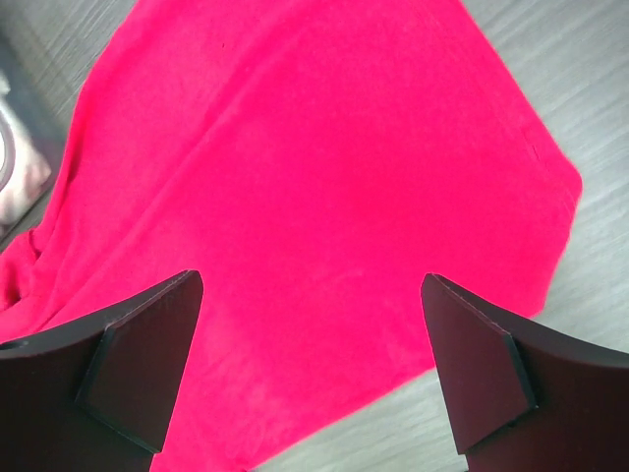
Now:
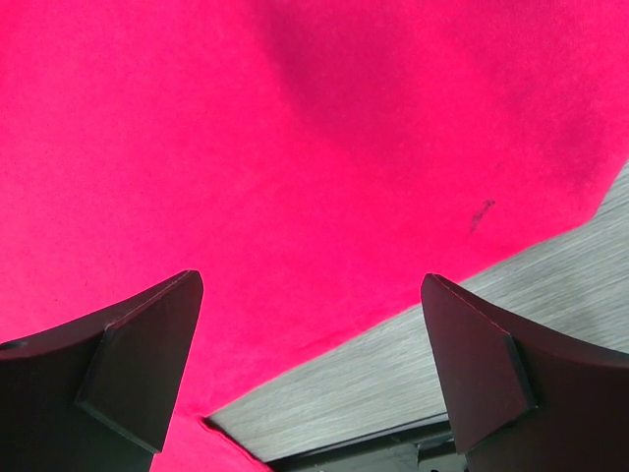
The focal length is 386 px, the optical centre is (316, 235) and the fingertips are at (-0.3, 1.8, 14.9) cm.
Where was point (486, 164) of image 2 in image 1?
[473, 272]
